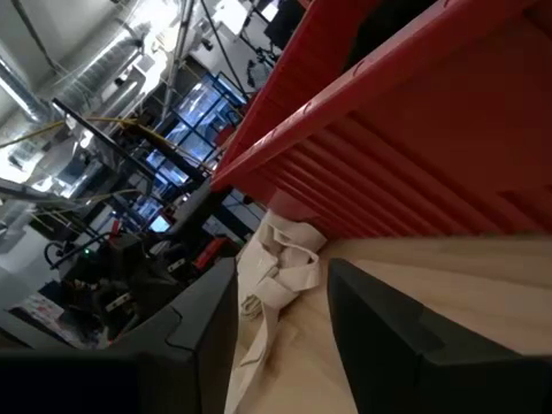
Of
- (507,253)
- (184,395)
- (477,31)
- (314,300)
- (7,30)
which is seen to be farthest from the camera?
(7,30)

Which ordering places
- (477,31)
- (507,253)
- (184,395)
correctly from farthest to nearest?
(507,253)
(477,31)
(184,395)

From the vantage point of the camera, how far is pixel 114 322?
0.574 metres

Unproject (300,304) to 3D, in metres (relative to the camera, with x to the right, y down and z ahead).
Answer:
(0.034, 0.139, 0.535)

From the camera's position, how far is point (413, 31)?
159mm

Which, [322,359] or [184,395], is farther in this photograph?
[322,359]

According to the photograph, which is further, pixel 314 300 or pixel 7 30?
pixel 7 30

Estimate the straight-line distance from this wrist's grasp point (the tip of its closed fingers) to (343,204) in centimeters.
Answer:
30.9

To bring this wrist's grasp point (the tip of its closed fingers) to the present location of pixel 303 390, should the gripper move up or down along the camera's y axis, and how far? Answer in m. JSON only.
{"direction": "down", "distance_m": 0.177}

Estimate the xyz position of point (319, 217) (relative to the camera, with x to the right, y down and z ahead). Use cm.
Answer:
(5.7, 1.5, 50.9)

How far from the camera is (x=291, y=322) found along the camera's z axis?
1.695 ft

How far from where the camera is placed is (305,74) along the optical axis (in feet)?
2.186

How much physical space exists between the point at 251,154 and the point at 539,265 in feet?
0.826

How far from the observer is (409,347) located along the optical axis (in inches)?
2.45

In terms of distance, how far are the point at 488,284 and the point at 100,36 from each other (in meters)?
5.012

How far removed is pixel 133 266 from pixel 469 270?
51.3 centimetres

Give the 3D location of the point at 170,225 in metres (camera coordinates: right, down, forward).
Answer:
(-0.363, 0.065, 1.256)

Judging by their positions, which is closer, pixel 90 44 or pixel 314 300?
pixel 314 300

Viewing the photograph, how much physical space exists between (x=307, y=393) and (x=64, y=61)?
492.2 centimetres

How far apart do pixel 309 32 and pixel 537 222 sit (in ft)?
1.746

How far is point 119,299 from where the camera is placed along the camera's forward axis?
58.8 cm

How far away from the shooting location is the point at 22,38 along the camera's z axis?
134.46 inches

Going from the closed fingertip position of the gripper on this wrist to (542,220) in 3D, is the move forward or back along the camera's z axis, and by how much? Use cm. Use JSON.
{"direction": "forward", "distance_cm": 16.1}

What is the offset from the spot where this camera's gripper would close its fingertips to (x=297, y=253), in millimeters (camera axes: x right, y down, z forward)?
(27, 50, 446)

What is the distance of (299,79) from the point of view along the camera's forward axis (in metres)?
0.662

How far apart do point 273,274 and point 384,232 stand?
0.192 metres

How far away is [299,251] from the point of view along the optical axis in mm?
557
